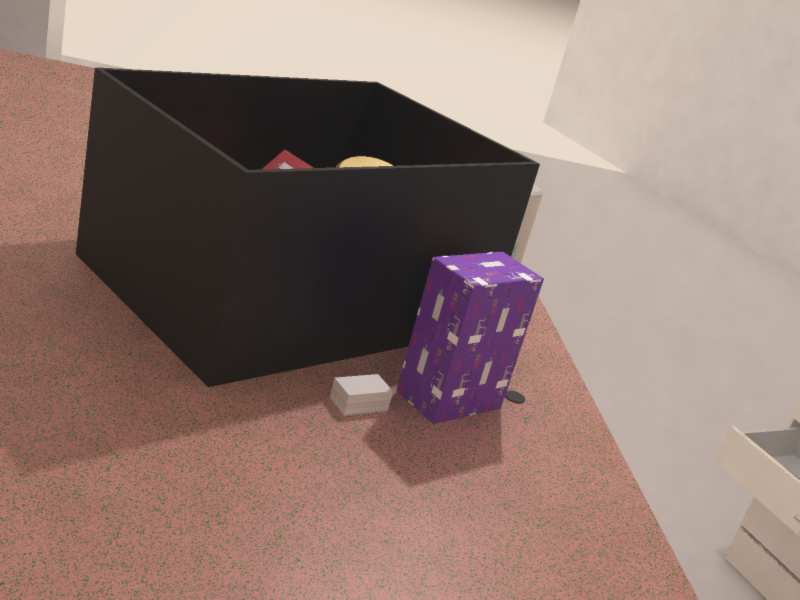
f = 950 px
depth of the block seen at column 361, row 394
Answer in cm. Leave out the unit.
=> 92.0
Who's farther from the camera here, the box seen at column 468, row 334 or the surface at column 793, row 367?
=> surface at column 793, row 367
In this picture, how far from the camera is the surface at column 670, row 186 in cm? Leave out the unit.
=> 563.9
